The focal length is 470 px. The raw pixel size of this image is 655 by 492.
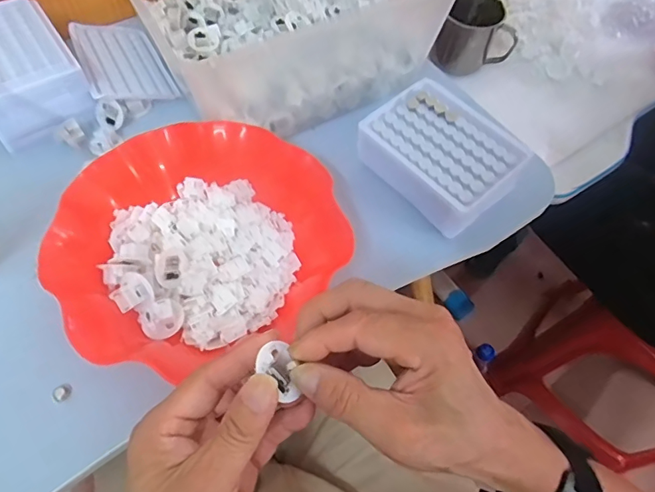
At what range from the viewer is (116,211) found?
0.407 meters

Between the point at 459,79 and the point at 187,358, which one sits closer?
the point at 187,358

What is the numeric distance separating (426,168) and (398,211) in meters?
0.060

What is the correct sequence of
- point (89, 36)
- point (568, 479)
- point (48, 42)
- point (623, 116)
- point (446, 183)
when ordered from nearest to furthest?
point (568, 479) < point (446, 183) < point (48, 42) < point (89, 36) < point (623, 116)

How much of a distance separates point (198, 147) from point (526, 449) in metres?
0.351

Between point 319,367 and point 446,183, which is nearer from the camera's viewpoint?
point 319,367

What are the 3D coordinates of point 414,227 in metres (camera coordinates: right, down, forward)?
(0.084, -0.018, 0.454)

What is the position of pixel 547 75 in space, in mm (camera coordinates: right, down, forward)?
(295, -229, 635)

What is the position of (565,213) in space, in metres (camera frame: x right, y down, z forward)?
(0.379, -0.051, 0.755)

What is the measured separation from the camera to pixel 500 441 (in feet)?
0.841

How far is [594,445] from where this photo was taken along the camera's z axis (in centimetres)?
90.7

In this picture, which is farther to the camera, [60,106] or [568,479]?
[60,106]

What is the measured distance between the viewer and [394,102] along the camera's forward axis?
45.7cm

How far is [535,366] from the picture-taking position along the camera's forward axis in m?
0.977

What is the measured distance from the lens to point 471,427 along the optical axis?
24.3 centimetres

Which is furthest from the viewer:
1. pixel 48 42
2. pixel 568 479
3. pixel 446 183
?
pixel 48 42

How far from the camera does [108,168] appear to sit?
0.396m

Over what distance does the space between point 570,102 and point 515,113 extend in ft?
0.278

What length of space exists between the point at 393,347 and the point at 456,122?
0.277 m

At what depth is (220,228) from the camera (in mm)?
430

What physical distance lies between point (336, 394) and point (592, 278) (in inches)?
26.61

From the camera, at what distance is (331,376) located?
0.817 feet

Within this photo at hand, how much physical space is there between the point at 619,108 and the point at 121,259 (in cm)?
63.4
